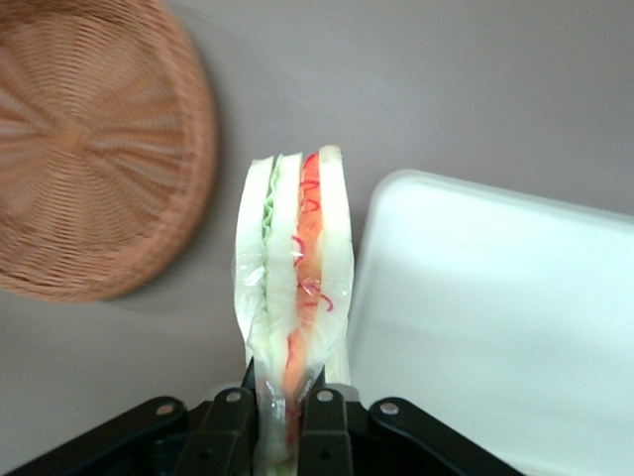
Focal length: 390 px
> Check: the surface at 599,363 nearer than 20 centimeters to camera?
no
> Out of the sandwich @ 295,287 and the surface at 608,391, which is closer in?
the sandwich @ 295,287
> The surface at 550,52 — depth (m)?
~0.327 meters
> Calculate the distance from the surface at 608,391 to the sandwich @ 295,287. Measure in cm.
~38.6 centimeters
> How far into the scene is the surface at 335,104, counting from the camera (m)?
~0.349 meters
